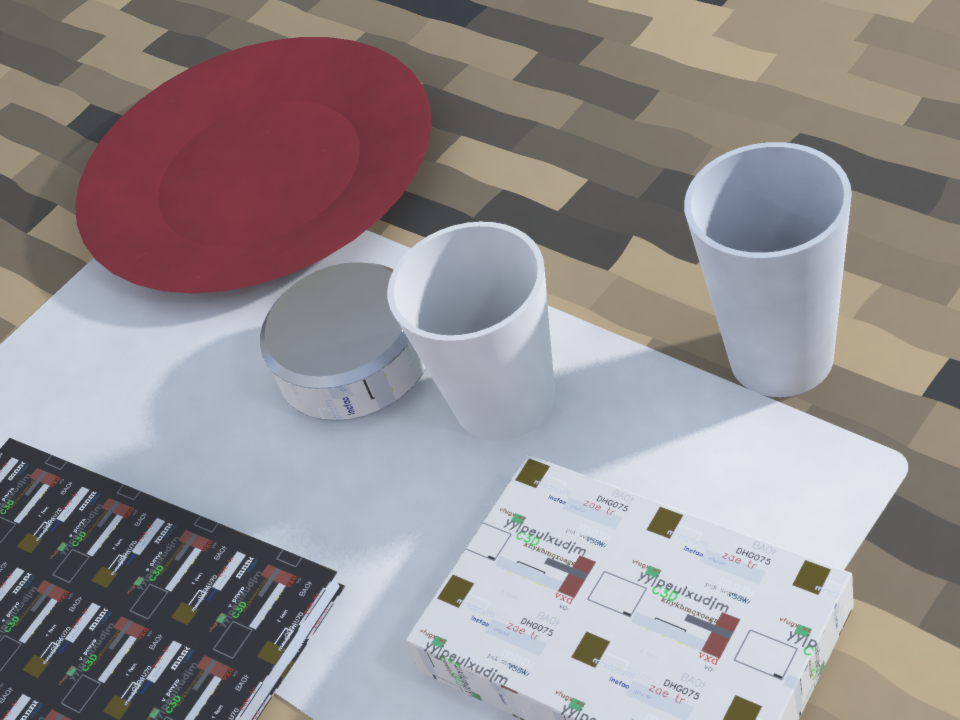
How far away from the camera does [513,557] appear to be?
621 mm

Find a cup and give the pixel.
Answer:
[778,288]

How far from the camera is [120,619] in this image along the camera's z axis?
2.178 ft

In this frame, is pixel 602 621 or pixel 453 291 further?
pixel 453 291

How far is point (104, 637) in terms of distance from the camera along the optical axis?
2.163 ft

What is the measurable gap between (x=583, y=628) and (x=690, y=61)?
399mm

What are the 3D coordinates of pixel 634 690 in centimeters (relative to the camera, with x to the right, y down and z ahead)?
(6.1, 13.1, 56.8)

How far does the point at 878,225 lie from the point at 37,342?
1.540ft

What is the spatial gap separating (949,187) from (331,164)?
0.353 m

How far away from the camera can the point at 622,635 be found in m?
0.585

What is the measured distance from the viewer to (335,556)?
2.220ft

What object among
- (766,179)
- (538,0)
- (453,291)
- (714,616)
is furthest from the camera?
(538,0)

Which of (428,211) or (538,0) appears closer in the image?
(428,211)

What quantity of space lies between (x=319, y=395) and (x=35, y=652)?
17.9cm

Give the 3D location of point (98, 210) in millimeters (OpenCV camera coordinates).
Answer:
(-230, -90, 861)

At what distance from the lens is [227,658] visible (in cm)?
63.7

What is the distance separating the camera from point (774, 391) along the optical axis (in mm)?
678

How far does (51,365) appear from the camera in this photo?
804 millimetres
